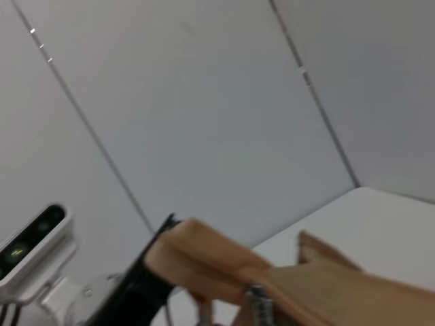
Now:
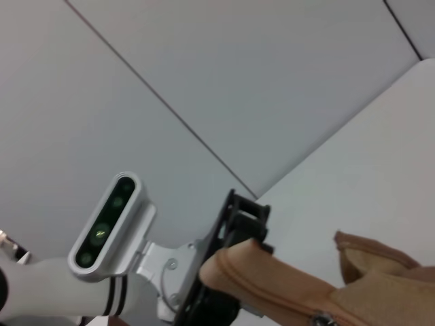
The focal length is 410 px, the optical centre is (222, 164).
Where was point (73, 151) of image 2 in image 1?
[11, 202]
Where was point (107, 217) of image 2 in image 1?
[29, 237]
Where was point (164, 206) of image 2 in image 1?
[89, 280]
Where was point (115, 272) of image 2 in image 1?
[19, 297]
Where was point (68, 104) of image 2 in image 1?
[22, 155]
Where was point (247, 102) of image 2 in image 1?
[197, 190]
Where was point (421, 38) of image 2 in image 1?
[359, 167]
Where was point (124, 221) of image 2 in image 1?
[44, 246]
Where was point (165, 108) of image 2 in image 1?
[117, 179]
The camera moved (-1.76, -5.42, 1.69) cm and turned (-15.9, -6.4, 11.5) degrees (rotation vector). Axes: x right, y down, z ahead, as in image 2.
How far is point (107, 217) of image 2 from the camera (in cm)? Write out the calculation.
In image 1: (29, 237)
Lens distortion: small
Corrected for the turn = (29, 237) rotated by (15.9, 6.4, -11.5) degrees = (92, 153)
Disparity in y = 153 - 217 = -64 px
Pixels from centre = 153 - 164 = -11 px
Depth = (focal length × move down - pixels from centre × move ahead) / disparity = (410 × (-5.42) - (-11) × 1.69) / (-64) = (-2222.2 - (-18.59)) / (-64) = -2203.61 / (-64) = 34.4 cm
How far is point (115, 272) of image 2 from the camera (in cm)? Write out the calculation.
In image 1: (19, 297)
Lens distortion: small
Corrected for the turn = (19, 297) rotated by (15.9, 6.4, -11.5) degrees = (99, 206)
Disparity in y = 206 - 272 = -66 px
Pixels from centre = 206 - 164 = 42 px
Depth = (focal length × move down - pixels from centre × move ahead) / disparity = (410 × (-5.42) - 42 × 1.69) / (-66) = (-2222.2 - 70.98) / (-66) = -2293.18 / (-66) = 34.7 cm
